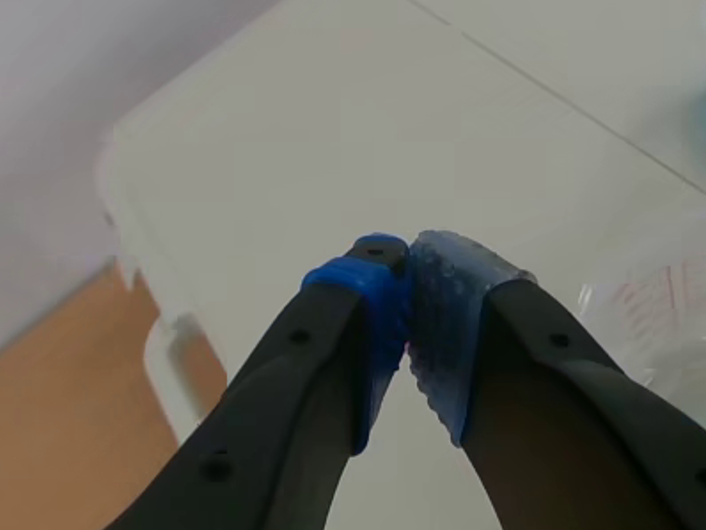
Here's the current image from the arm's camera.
Which one's nearer, point (x=497, y=218) or point (x=291, y=185)?

point (x=497, y=218)

Which is closest to the camera between point (x=169, y=348) and point (x=103, y=314)?

point (x=169, y=348)

How far is point (x=36, y=380) from where the picture was taken (inches)?

29.4

depth of point (x=375, y=176)
(in inches)

16.9

What's the camera depth reading for point (x=492, y=321) (inches)?

4.0

